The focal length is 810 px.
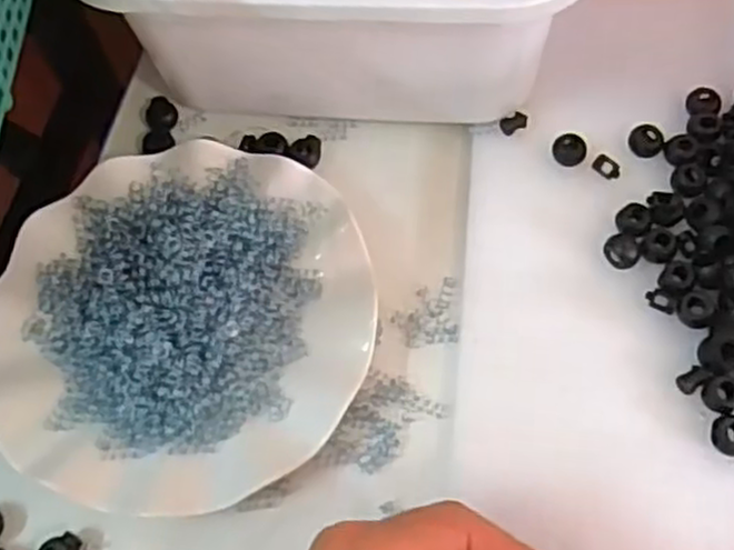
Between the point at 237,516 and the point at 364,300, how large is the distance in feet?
0.369

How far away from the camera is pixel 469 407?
1.263 ft

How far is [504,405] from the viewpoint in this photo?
0.386 metres

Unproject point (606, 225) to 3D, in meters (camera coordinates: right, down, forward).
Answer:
(0.123, -0.026, 0.415)

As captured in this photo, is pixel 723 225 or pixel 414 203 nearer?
pixel 723 225

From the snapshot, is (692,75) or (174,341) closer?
(174,341)

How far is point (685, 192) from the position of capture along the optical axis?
1.377 ft

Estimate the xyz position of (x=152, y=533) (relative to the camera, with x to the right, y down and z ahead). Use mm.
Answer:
(-95, 114, 369)

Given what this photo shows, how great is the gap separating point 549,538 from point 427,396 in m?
0.082

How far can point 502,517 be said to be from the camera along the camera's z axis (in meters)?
0.370

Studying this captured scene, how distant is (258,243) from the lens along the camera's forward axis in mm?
404

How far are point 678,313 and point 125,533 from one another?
0.278 metres

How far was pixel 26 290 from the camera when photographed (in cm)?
40.5

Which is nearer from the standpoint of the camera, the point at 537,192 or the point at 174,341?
the point at 174,341

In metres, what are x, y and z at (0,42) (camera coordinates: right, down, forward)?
(-0.148, -0.094, 0.323)

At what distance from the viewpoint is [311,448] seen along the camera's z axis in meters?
0.368

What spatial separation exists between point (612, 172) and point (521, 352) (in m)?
0.112

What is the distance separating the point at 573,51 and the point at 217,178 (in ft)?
0.709

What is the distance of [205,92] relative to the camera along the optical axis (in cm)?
43.6

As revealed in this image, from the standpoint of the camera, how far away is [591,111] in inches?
17.36

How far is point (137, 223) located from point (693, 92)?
1.003 feet
